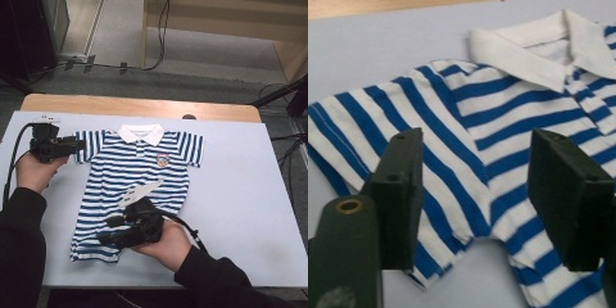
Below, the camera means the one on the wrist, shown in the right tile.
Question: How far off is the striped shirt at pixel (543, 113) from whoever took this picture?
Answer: The depth is 0.228 m.

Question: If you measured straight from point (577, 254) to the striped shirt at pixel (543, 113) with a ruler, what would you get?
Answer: Looks like 0.156 m.

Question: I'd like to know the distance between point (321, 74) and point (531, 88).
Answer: About 0.146 m.

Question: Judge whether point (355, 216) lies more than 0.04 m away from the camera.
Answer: Yes.

